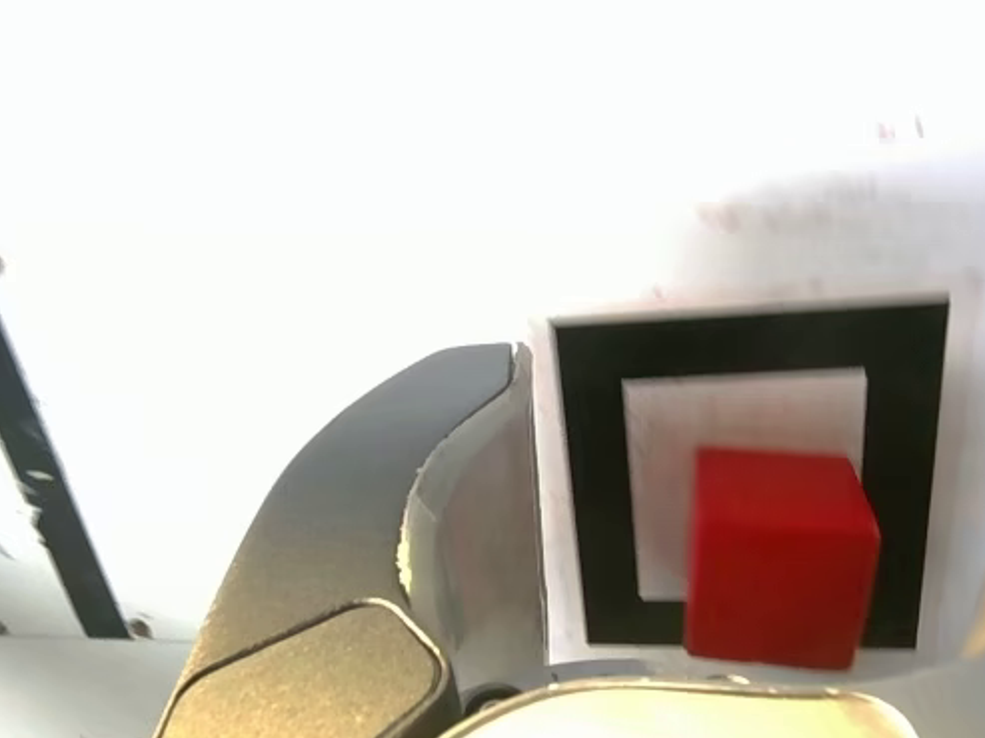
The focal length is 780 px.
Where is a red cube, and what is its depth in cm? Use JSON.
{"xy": [782, 521], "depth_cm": 17.8}
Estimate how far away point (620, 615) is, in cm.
24.1
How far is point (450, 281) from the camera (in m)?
0.208
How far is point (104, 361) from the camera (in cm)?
23.8
